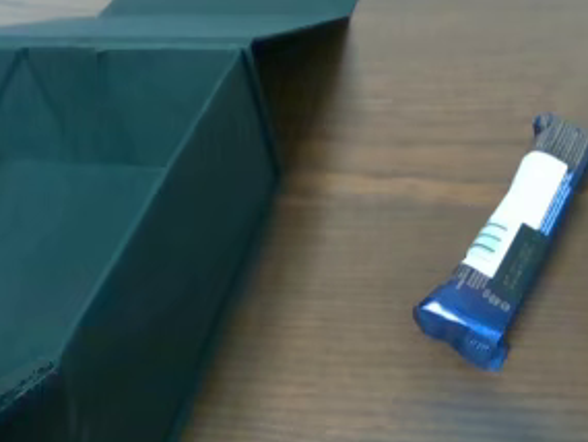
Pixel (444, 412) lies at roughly 25 centimetres from the camera.
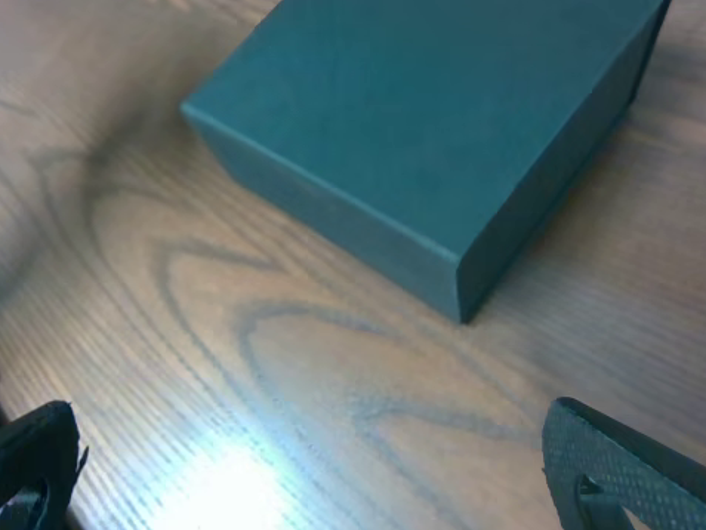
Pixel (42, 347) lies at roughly 34 centimetres from the camera.
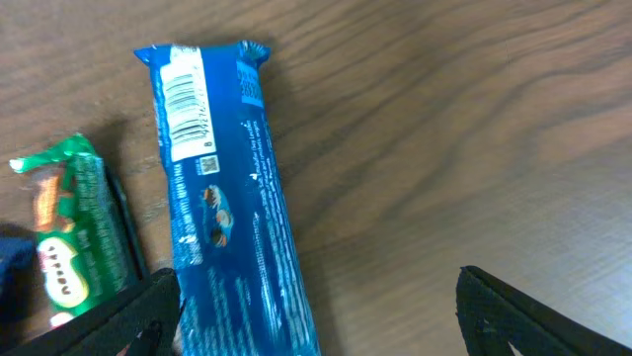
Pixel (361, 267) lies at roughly 15 centimetres from the camera.
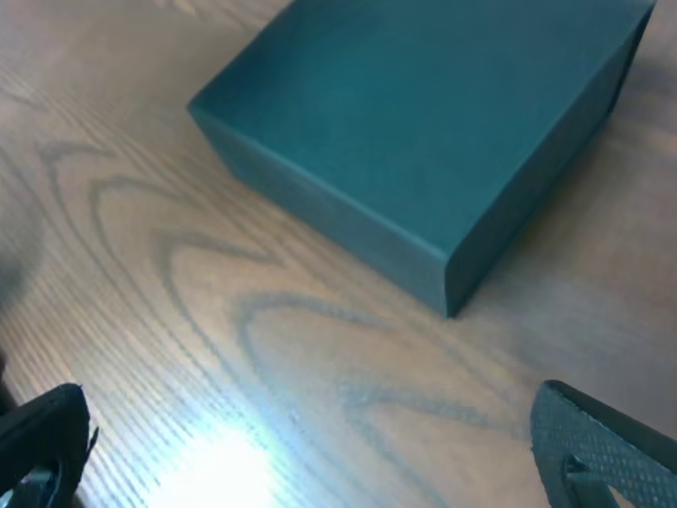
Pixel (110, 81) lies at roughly 48 centimetres from the camera.
